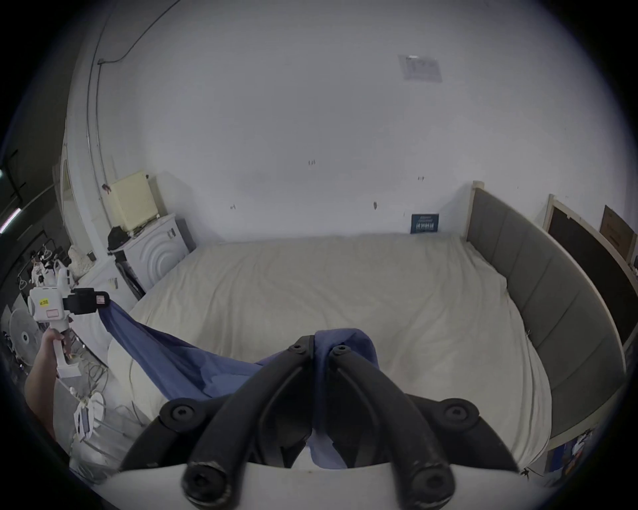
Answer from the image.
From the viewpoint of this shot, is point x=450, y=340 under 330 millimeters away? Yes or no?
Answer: No.
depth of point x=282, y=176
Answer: 1069 millimeters.
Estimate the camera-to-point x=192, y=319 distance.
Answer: 691 millimeters.
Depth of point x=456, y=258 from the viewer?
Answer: 741 millimeters.
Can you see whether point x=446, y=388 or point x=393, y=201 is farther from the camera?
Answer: Point x=393, y=201.
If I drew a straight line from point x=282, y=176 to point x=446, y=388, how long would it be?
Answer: 1238 millimeters.
